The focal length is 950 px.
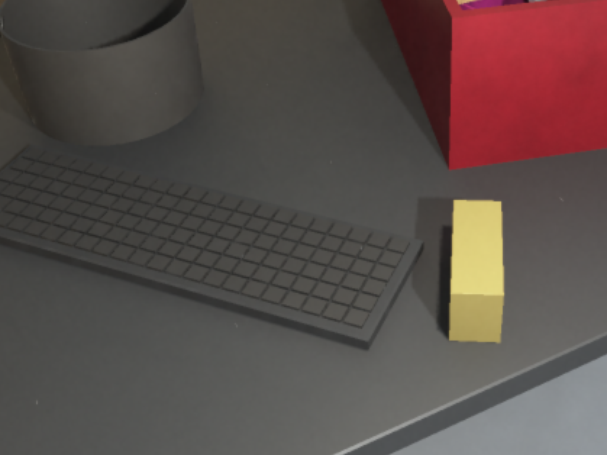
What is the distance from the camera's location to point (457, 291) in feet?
2.421

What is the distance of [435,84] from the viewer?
0.953 m

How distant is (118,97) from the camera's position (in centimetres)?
98.8

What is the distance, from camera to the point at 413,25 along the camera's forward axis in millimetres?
1024

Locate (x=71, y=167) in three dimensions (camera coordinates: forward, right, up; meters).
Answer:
(0.970, -0.230, 0.060)

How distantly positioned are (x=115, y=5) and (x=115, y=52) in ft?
0.650

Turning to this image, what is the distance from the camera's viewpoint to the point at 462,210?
2.661 ft

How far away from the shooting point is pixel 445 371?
2.462 ft

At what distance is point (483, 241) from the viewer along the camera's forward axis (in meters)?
0.780

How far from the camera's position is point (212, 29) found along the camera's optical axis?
1.198 metres

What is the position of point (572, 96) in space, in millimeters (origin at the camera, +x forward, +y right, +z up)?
(906, 262, 128)

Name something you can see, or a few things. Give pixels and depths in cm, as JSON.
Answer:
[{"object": "pot", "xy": [77, 19], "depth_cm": 112.8}]
